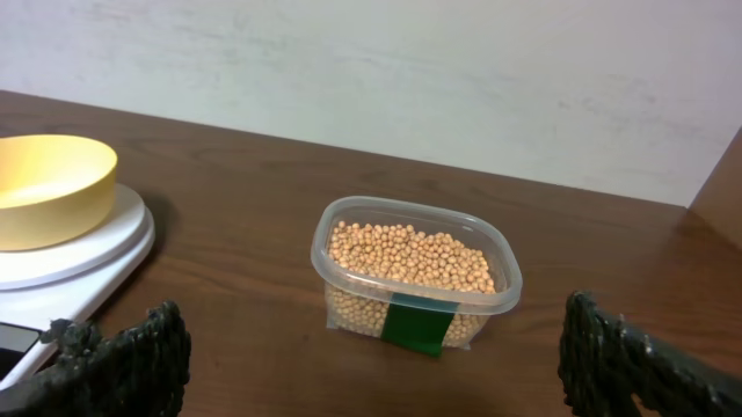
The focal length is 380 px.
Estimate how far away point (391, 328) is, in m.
0.283
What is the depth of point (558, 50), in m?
0.533
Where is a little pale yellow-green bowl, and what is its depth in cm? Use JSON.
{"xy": [58, 167], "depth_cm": 32.4}
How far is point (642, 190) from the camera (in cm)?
64.2
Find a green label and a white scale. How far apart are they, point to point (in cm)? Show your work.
Green label: pixel (415, 326), depth ≈ 27.8 cm
White scale: pixel (60, 278), depth ≈ 27.1 cm
Gap in the image plane ≈ 26.1 cm
Depth gap = 27.8 - 27.1 = 0.7 cm
Straight-line distance = √(gap in the image plane² + depth gap²) = √(26.1² + 0.7²) = 26.1 cm
